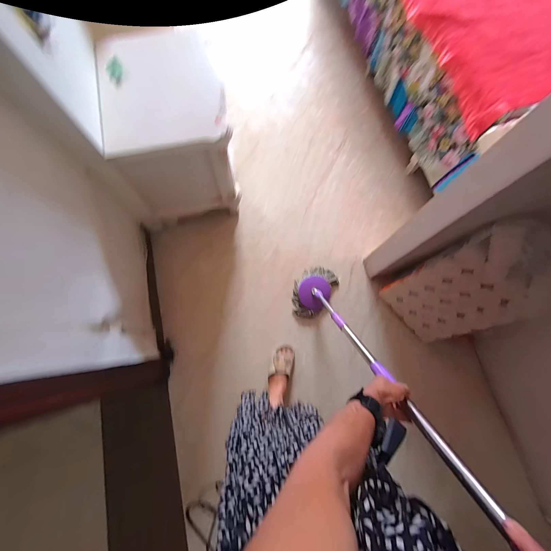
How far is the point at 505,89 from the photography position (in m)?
0.932

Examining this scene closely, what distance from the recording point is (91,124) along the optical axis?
765 mm

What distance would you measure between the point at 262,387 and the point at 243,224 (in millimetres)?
770

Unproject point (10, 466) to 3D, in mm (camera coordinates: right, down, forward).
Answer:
(-1024, 740, 998)

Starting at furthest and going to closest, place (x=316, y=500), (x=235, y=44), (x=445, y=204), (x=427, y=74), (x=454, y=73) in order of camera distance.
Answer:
1. (x=235, y=44)
2. (x=427, y=74)
3. (x=454, y=73)
4. (x=445, y=204)
5. (x=316, y=500)

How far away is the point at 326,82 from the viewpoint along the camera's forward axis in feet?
5.123

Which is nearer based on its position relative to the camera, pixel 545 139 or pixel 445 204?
pixel 545 139

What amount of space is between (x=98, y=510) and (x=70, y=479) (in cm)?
19.2

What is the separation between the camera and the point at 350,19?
1516 millimetres

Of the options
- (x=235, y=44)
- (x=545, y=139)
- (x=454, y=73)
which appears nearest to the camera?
(x=545, y=139)

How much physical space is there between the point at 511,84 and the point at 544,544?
1733 mm

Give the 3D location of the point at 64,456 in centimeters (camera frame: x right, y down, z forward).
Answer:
(-91.8, 78.8, 112.2)

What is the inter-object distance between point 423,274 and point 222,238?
894mm

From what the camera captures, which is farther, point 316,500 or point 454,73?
point 454,73

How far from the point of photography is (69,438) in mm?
1158

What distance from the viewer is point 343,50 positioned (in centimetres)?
161.0

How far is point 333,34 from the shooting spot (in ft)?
5.406

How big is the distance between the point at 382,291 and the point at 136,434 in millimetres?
1284

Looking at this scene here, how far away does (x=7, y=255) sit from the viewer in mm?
522

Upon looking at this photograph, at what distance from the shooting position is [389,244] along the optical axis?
1.022 metres

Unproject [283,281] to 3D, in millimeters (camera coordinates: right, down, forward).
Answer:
(39, 31, 1268)

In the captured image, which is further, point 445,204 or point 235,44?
point 235,44

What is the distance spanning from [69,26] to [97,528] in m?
1.875
